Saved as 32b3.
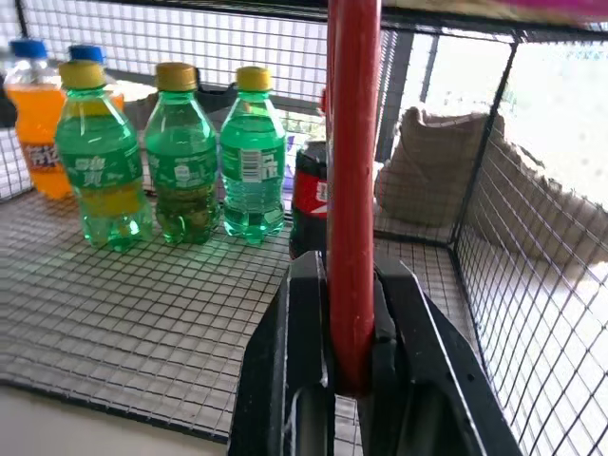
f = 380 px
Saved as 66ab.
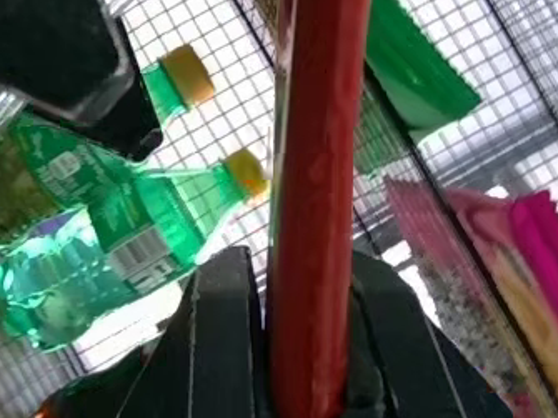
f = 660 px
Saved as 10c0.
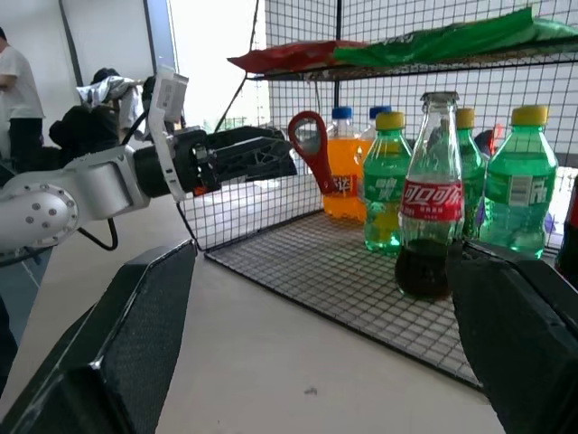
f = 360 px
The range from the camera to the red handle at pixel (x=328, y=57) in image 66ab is 6.1 cm.
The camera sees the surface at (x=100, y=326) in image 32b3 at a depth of 26.0 cm.
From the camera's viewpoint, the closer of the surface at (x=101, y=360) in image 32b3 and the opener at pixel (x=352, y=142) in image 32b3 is the opener at pixel (x=352, y=142) in image 32b3.
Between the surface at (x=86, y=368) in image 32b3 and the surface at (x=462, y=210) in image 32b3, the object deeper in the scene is the surface at (x=462, y=210) in image 32b3.
